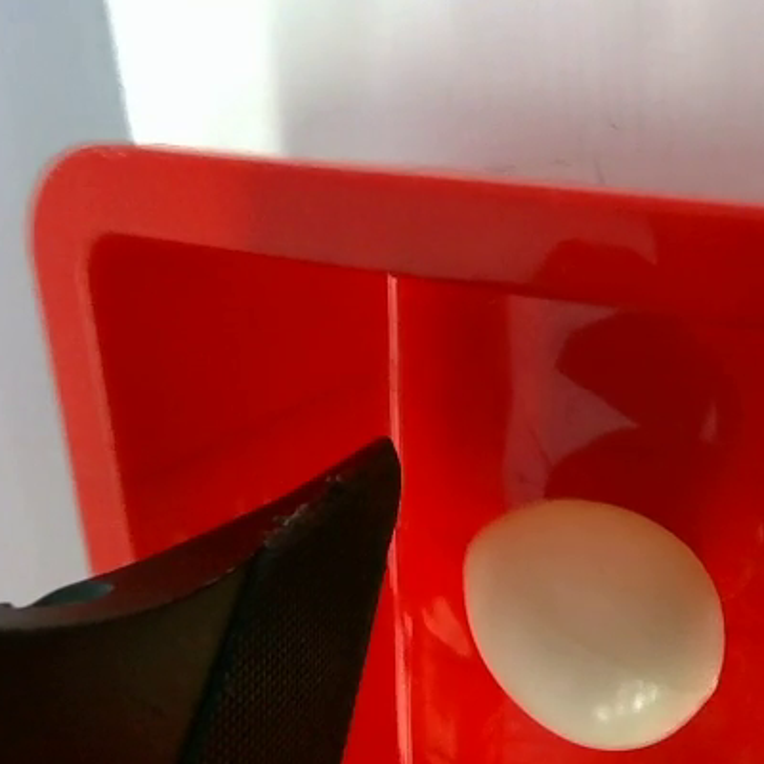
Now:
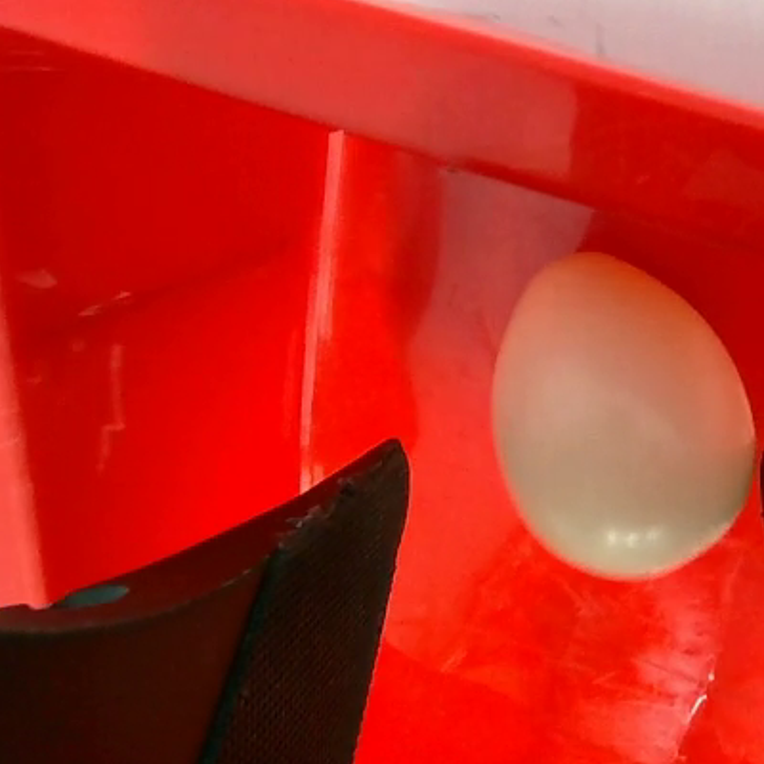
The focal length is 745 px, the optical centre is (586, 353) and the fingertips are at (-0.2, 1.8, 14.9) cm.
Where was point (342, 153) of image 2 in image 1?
[397, 293]
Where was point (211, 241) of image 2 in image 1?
[286, 385]
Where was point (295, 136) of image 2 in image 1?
[358, 285]
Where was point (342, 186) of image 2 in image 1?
[399, 321]
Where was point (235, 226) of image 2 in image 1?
[307, 369]
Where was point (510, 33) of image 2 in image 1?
[514, 178]
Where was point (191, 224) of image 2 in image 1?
[269, 372]
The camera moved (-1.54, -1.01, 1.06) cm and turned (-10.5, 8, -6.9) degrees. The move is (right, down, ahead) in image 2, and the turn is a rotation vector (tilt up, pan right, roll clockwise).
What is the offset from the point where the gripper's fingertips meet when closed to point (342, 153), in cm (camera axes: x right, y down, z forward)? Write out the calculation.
In image 1: (397, 293)
Lens distortion: small
With the camera's turn undone = (397, 293) rotated by (10.5, -8, 6.9) degrees = (290, 114)
Parallax in x = 290 − 342 = -52 px
Pixels from centre = 290 − 586 = -296 px
Depth = (focal length × move right − pixels from centre × move ahead) / parallax = (745 × (-1.54) − (-296) × 1.06) / (-52) = (-1147.3 − (-313.76)) / (-52) = -833.54 / (-52) = 16.0 cm
Right of the camera = (x − centre x) × depth / focal length = (342 − 586) × 16.0 / 745 = -5.2 cm
Down from the camera = (y − centre y) × depth / focal length = (153 − 353) × 16.0 / 745 = -4.3 cm
From the fingertips = (right, down, depth) − fingertips = (-5.2, -4.3, 16.0) − (-0.2, 1.8, 14.9) = (-5.0, -6.1, 1.1) cm
Would closing now pinch that exact spot? no
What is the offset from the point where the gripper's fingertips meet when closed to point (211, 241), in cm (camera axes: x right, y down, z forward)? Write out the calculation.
In image 1: (286, 385)
Lens distortion: small
With the camera's turn undone = (286, 385) rotated by (10.5, -8, 6.9) degrees = (158, 199)
Parallax in x = 158 − 211 = -53 px
Pixels from centre = 158 − 586 = -428 px
Depth = (focal length × move right − pixels from centre × move ahead) / parallax = (745 × (-1.54) − (-428) × 1.06) / (-53) = (-1147.3 − (-453.68)) / (-53) = -693.62 / (-53) = 13.1 cm
Right of the camera = (x − centre x) × depth / focal length = (211 − 586) × 13.1 / 745 = -6.6 cm
Down from the camera = (y − centre y) × depth / focal length = (241 − 353) × 13.1 / 745 = -2.0 cm
From the fingertips = (right, down, depth) − fingertips = (-6.6, -2.0, 13.1) − (-0.2, 1.8, 14.9) = (-6.4, -3.8, -1.8) cm
Would closing now pinch that exact spot? no
